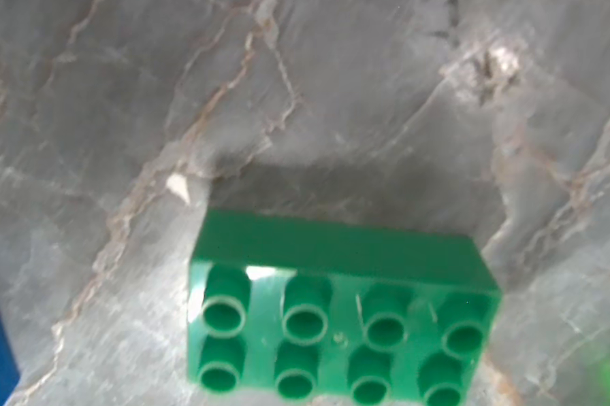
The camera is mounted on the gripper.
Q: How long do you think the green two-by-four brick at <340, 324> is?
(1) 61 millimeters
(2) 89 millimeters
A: 1
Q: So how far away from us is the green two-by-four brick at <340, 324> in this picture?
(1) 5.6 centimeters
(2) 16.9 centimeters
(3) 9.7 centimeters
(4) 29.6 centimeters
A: 3
